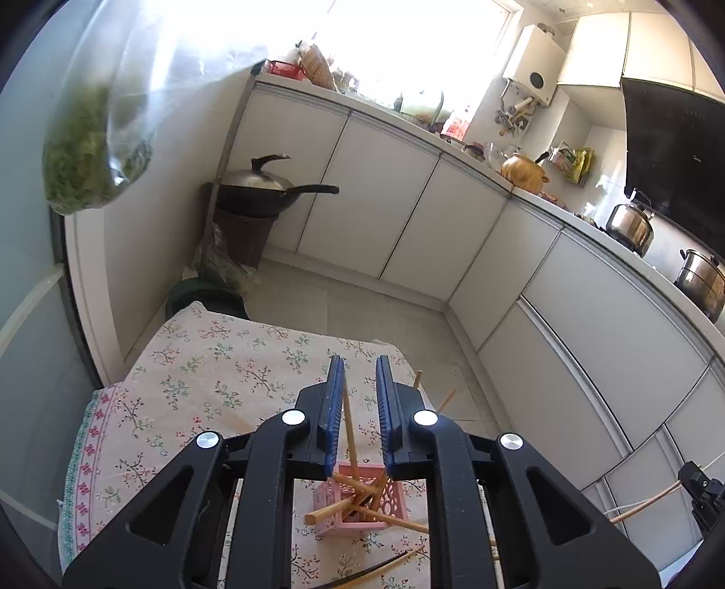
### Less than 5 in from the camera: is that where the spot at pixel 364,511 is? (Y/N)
N.

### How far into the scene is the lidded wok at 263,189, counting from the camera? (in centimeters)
About 72.6 cm.

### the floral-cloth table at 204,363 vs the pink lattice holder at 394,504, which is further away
The floral-cloth table.

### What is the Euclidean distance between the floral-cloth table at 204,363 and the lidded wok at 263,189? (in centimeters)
About 54.2 cm.

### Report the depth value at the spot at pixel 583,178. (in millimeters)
About 1158 mm.

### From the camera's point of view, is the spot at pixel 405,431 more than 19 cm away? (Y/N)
N.

